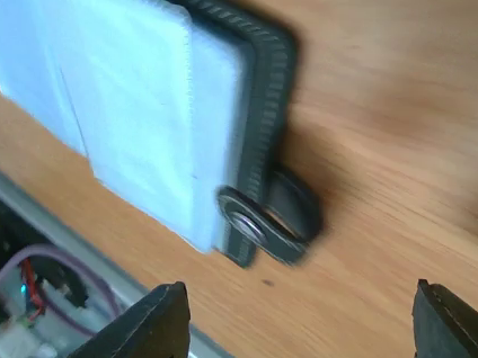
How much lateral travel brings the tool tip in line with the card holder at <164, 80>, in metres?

Roughly 0.038 metres to the left.

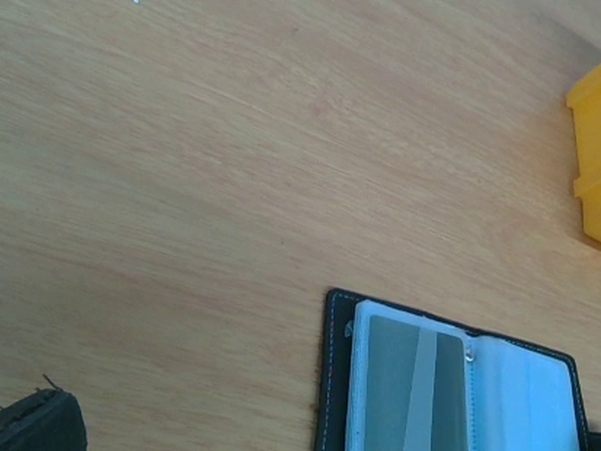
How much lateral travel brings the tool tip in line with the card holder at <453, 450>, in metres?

Roughly 0.045 metres to the right.

